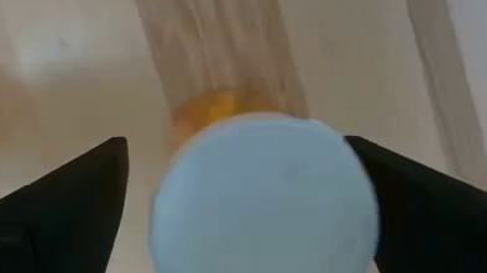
**Question:** Depth of the white cap at <263, 230> from the viewer?
1) 8 cm
2) 15 cm
3) 11 cm
4) 5 cm
**Answer:** 1)

